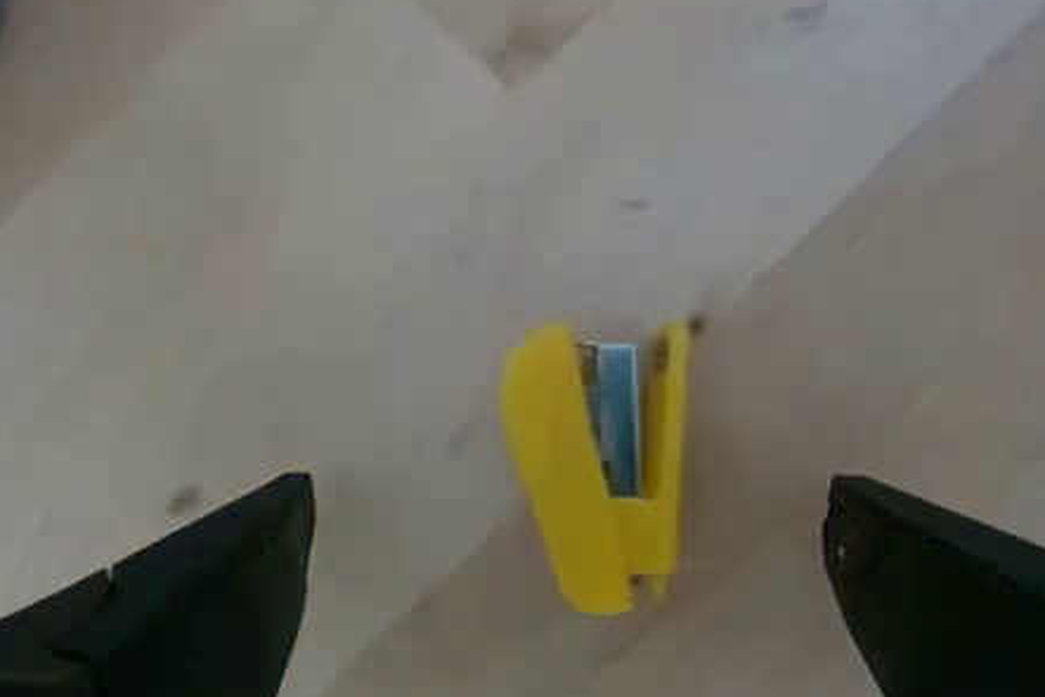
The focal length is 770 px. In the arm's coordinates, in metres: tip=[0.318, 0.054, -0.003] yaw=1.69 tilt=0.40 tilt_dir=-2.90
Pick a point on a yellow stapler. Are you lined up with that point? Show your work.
Yellow stapler: at (587, 473)
Going straight down, the gripper lands at: (563, 498)
Error right in the image ≈ 0.003 m
Error up in the image ≈ 0.005 m
Image right, in the arm's axes = (cos(yaw), sin(yaw)) = (cos(1.69), sin(1.69)) = (-0.119, 0.993)
Image up, in the arm's axes = (-sin(yaw), cos(yaw)) = (-0.993, -0.119)
Move = error right × image right + error up × image up = 0.003 × (-0.119, 0.993) + 0.005 × (-0.993, -0.119) = (-0.005, 0.002) m
Target = tip + move = (0.318, 0.054) + (-0.005, 0.002) = (0.313, 0.056) m
Length of the move = √((-0.005)² + 0.002²) = 0.005 m
Lined up (within 0.02 m)? 0.005 < 0.02, so yes
